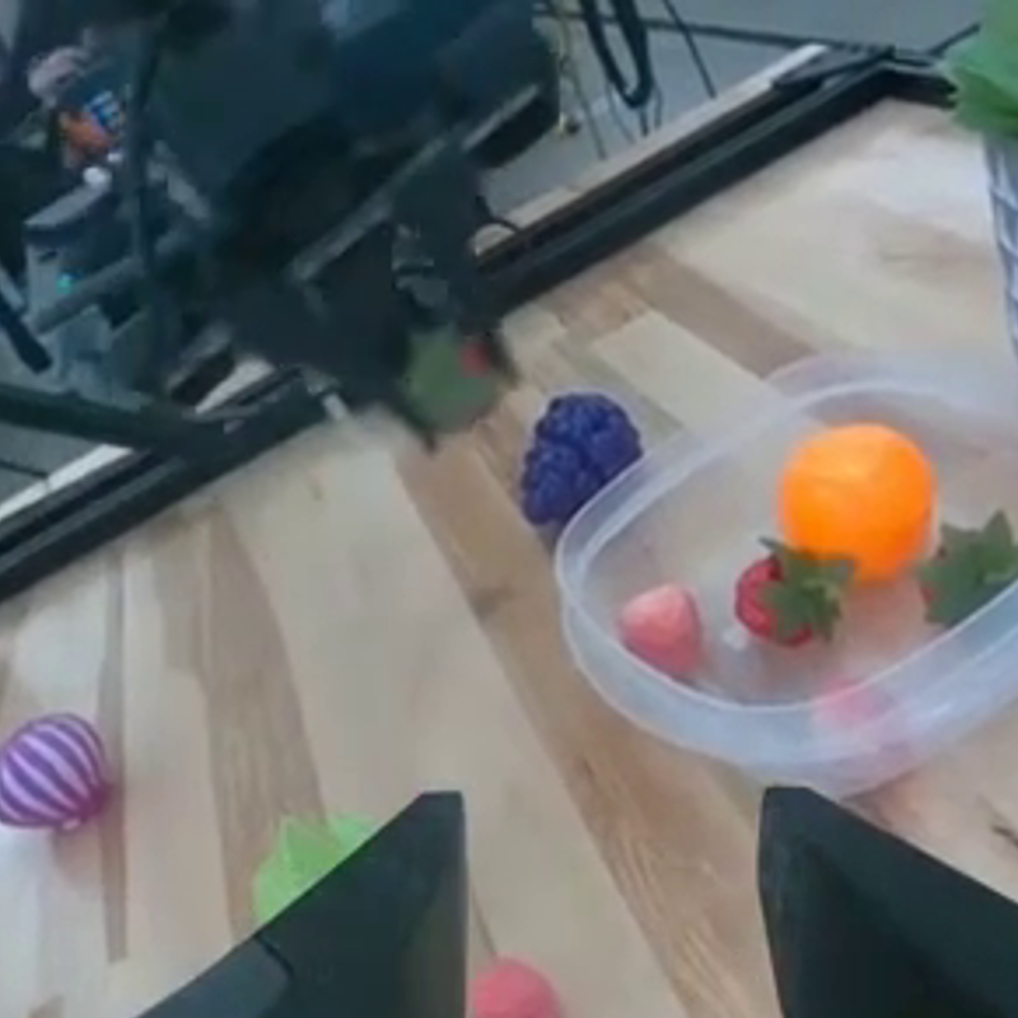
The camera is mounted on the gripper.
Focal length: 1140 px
Query: will need to grip the red toy strawberry at <795, 582>, how wide is it
Use cm. No need to be exact.
Result: 4 cm
Query: The orange ball at <858, 491> — depth in cm? No need to be exact.
Result: 38 cm
Query: Say the depth of the red toy strawberry at <795, 582>. Use cm. No need to be exact.
Result: 39 cm
